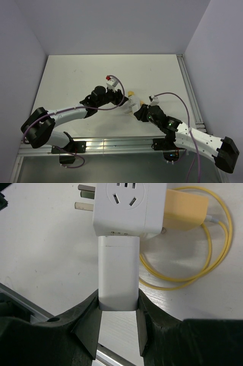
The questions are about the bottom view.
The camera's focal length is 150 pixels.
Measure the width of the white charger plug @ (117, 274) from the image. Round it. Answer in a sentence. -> Measured across, the white charger plug @ (117, 274) comes to 3 centimeters.
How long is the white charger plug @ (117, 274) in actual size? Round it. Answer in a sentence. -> The span of the white charger plug @ (117, 274) along its longest direction is 6 centimeters.
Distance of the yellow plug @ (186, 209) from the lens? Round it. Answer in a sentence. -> From where the picture was taken, the yellow plug @ (186, 209) is about 14 centimeters away.
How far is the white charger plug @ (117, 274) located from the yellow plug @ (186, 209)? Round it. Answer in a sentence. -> Measured in 3D, the distance from the white charger plug @ (117, 274) to the yellow plug @ (186, 209) is 9 centimeters.
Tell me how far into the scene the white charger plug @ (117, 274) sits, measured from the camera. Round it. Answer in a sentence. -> The white charger plug @ (117, 274) is at a depth of 11 centimeters.
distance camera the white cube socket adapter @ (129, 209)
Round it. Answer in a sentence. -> The white cube socket adapter @ (129, 209) is at a depth of 11 centimeters.
